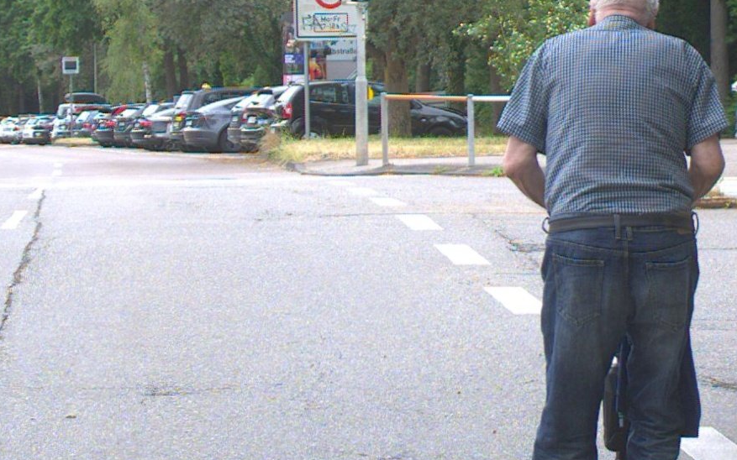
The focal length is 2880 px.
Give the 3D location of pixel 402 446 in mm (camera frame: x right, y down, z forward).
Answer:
(133, 857, 11466)

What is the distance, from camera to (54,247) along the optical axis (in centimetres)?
2115

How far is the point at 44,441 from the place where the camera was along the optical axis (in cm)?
1172

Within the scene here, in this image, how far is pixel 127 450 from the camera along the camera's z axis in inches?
443

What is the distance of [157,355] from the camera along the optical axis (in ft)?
47.9

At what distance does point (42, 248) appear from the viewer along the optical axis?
2111 centimetres

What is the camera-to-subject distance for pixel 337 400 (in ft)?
42.4

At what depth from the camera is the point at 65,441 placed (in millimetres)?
11566

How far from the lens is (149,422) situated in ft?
39.7

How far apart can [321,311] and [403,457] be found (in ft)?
18.2

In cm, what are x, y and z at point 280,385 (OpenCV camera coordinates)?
(-41, 73, 1357)

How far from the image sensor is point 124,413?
12.5m

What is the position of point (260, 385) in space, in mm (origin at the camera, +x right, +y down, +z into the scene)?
(-504, 727, 13569)

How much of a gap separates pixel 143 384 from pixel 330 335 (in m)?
2.24
